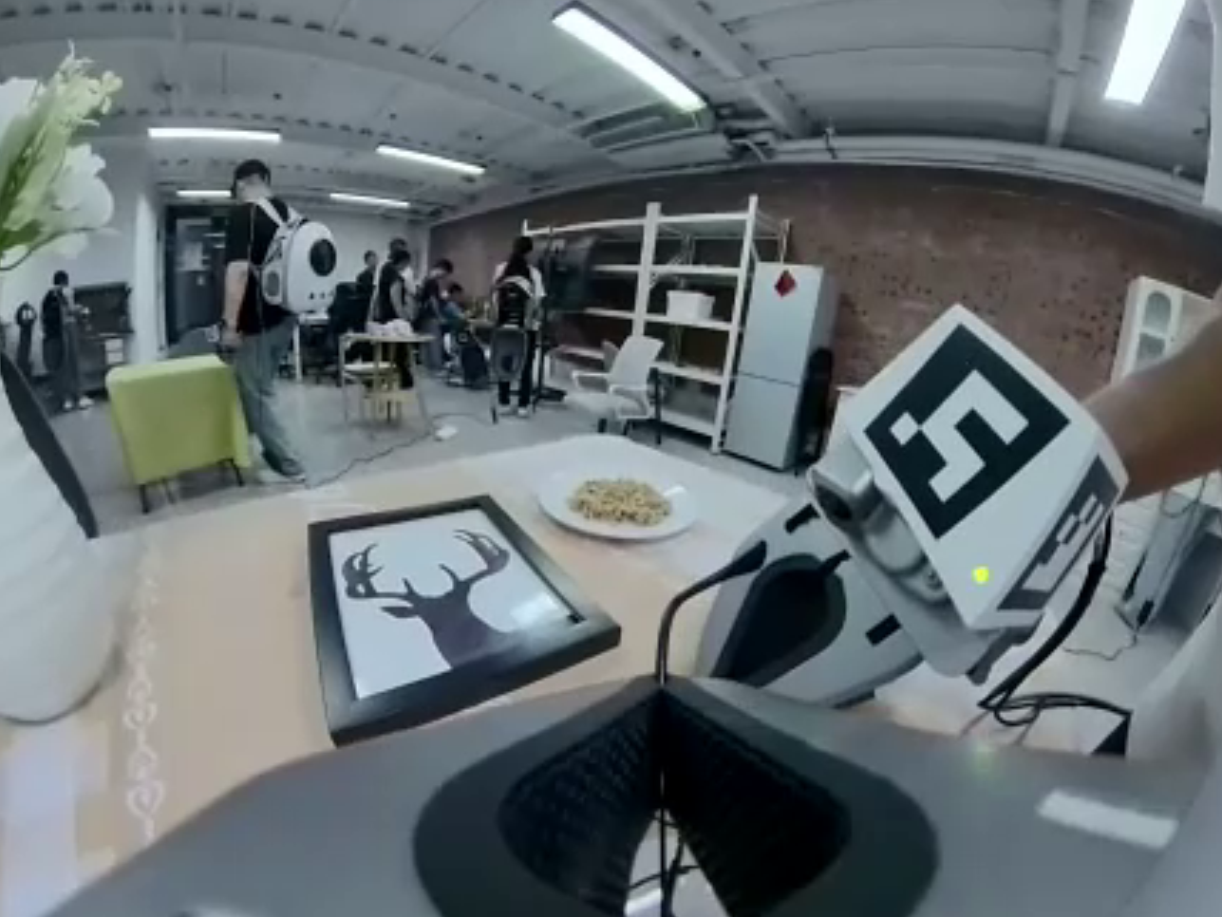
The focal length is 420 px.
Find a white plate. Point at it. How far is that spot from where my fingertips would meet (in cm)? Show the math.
Where the fingertips would meet: at (678, 657), depth ≈ 11.0 cm
White plate: at (565, 479), depth ≈ 42.8 cm
Ahead = object depth − fingertip depth = 42.8 − 11.0 = 31.8 cm
Right of the fingertips ≈ -9.3 cm
Down from the fingertips ≈ -3.5 cm
Total distance = √(ahead² + right² + down²) = √(31.8² + (-9.3)² + (-3.5)²) = 33.3 cm
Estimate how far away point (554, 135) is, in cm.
345.1
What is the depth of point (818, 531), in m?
0.181
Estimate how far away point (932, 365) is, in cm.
12.7
